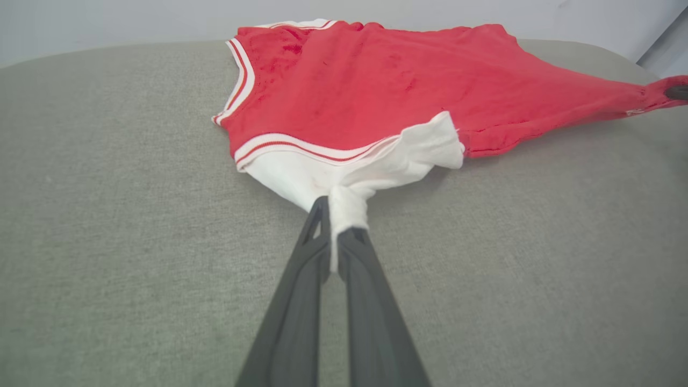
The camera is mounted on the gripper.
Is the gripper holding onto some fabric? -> Yes, the gripper's fingers are pinching a piece of white fabric.
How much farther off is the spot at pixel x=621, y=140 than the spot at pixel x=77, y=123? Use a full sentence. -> The additional distance from the camera to the spot at pixel x=621, y=140, beyond the spot at pixel x=77, y=123, is 5.0 cm.
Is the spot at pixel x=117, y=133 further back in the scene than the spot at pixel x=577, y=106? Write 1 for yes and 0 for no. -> 0
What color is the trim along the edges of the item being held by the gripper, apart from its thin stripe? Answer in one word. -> White
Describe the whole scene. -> A red garment with white striped trim lies on a grey surface. A dark two-fingered gripper is pinching a white part of it near the middle of the view. At the right, the red fabric is stretched out toward another dark object at the edge of the photo.
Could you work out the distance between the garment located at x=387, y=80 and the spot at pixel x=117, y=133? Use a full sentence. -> Measured point to point, the garment located at x=387, y=80 and the spot at pixel x=117, y=133 are 26.1 cm apart.
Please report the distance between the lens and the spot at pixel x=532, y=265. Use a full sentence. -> Measured from the camera, the spot at pixel x=532, y=265 is 18.4 cm away.
